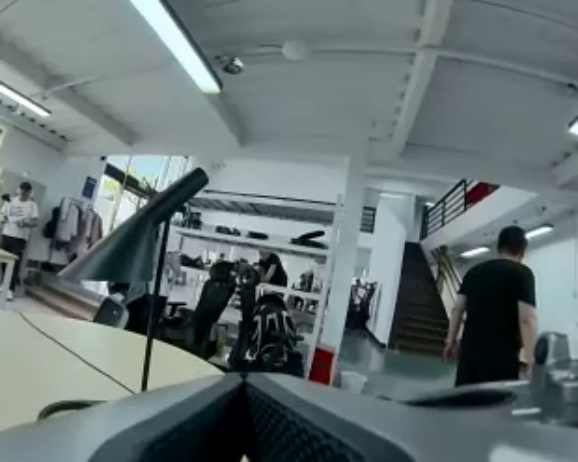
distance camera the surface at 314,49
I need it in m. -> About 1.577 meters.
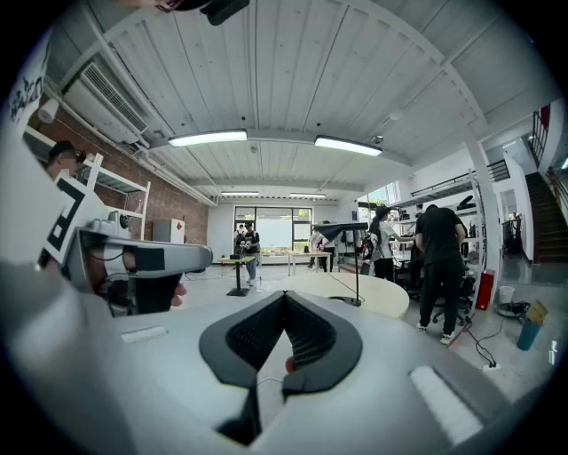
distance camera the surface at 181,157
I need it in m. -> About 1.947 meters.
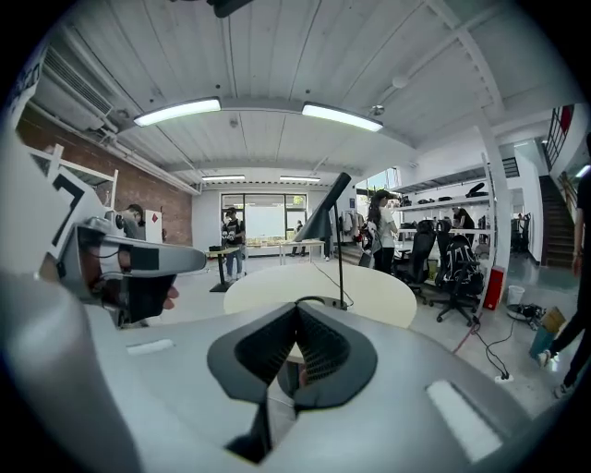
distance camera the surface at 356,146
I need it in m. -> About 2.169 meters.
